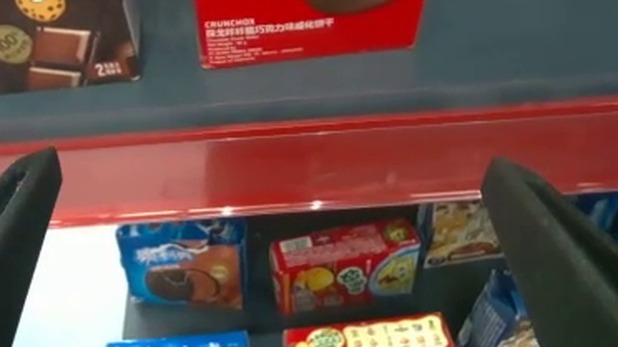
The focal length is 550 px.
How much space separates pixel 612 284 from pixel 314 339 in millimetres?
405

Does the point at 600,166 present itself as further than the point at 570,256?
Yes

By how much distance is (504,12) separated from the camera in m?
0.275

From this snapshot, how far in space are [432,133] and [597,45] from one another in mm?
86

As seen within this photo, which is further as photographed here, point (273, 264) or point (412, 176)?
point (273, 264)

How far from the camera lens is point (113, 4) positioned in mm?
208

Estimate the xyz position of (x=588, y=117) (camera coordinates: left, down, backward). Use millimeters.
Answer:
(-112, -22, -241)

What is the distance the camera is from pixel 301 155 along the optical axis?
8.96 inches

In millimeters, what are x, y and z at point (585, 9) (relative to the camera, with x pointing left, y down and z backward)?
(-127, -76, -278)

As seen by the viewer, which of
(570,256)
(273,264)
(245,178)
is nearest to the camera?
(570,256)

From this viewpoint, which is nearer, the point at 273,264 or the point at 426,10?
the point at 426,10

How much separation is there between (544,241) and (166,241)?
46.5cm

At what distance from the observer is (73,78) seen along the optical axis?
0.739ft

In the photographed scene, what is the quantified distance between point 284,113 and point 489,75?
87mm

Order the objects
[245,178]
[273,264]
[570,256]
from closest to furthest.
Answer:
[570,256] → [245,178] → [273,264]

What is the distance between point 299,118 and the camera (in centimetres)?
22.9

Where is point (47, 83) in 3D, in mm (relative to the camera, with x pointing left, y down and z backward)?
(113, -39, -224)

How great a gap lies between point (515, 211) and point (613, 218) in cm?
56.0

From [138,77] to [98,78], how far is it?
0.017 meters

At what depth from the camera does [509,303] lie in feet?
1.491

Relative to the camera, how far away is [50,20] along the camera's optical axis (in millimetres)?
206

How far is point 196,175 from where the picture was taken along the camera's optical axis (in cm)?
22.3

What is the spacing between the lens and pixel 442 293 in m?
0.600
